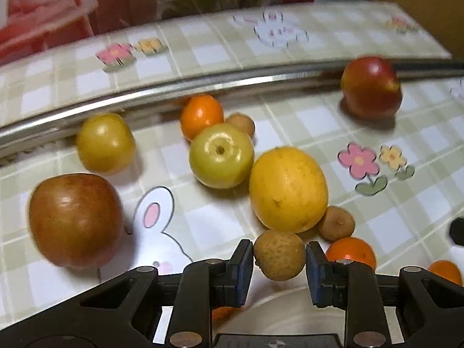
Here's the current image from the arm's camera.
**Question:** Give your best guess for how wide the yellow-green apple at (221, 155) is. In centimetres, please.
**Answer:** about 4.6 centimetres

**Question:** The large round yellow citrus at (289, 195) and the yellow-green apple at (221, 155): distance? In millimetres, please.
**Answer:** about 54 millimetres

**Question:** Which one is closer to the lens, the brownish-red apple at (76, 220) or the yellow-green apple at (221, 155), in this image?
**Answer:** the brownish-red apple

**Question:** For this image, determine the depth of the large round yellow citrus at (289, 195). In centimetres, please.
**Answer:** about 19.2 centimetres

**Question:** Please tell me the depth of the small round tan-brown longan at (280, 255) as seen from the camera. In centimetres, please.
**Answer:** about 14.4 centimetres

